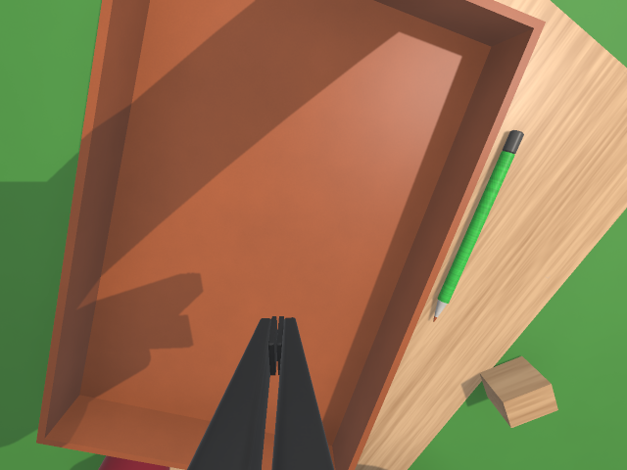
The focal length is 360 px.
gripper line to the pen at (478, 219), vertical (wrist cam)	up: 0.5 cm
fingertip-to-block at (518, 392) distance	21.5 cm
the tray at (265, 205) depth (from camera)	23.7 cm
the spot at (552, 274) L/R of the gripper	right
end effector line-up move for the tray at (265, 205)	left: 1.4 cm, then up: 1.7 cm
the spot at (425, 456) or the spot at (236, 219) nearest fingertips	the spot at (236, 219)
